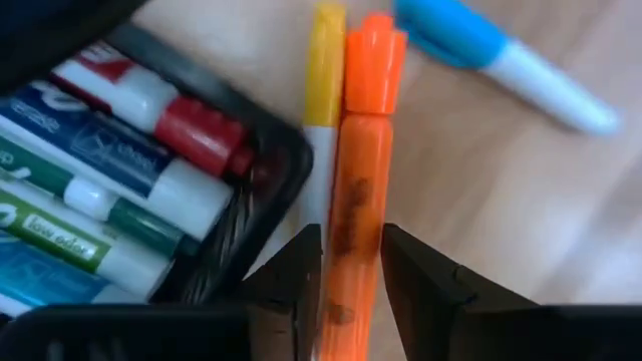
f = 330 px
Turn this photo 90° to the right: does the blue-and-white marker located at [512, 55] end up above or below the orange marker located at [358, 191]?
below
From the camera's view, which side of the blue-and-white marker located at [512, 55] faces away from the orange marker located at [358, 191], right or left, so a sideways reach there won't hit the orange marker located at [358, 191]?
right
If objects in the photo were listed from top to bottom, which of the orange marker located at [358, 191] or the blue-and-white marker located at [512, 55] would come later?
the orange marker
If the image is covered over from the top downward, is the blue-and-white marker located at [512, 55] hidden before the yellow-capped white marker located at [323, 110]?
yes
